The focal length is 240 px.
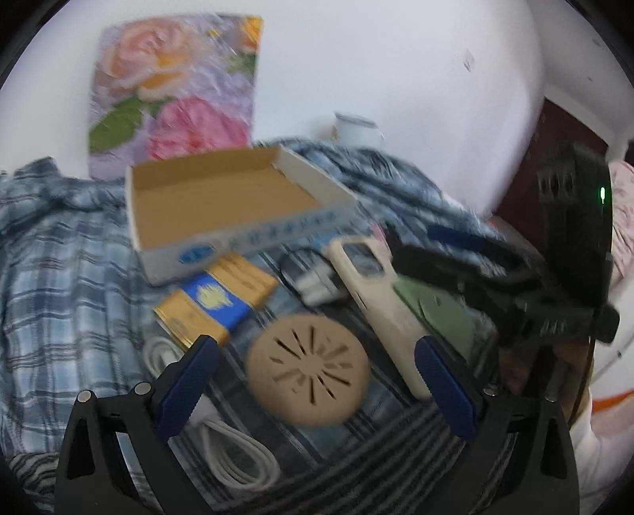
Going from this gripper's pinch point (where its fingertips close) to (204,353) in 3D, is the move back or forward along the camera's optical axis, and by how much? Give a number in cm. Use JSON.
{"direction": "back", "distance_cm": 3.8}

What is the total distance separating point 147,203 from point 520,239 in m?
3.999

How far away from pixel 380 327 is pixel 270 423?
0.101 m

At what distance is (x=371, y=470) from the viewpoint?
0.101m

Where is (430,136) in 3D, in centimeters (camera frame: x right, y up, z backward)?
(50.7, 58.5, -89.4)

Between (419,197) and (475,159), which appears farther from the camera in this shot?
(475,159)

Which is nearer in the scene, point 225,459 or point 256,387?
point 225,459

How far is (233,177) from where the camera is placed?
1.076 feet

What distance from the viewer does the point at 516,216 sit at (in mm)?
2627

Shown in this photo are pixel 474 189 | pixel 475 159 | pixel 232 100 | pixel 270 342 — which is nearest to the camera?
pixel 270 342

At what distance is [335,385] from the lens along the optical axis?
0.462ft

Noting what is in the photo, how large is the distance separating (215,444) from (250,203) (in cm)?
26.1

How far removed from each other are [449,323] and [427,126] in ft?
3.221

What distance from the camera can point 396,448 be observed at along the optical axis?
0.115 m

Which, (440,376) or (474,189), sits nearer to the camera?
(440,376)

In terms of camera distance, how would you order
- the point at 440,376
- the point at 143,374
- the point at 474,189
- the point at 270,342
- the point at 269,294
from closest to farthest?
the point at 440,376
the point at 143,374
the point at 270,342
the point at 269,294
the point at 474,189

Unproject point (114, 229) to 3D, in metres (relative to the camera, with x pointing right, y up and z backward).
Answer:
(-0.207, 0.039, -0.183)

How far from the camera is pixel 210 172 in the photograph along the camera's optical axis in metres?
0.313

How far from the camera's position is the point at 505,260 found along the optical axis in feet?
0.501

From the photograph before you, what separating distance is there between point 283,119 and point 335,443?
0.613m

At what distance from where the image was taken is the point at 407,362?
0.514ft

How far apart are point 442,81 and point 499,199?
3.016m

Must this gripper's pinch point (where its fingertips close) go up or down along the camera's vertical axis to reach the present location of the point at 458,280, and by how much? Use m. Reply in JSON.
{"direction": "up", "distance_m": 0.028}

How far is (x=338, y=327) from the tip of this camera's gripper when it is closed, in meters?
0.044

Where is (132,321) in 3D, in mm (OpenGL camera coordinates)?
(-133, -39, -136)

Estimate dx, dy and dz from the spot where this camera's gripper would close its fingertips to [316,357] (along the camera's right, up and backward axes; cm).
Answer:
(0.0, -2.4, -2.2)

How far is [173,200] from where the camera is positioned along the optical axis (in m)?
0.257
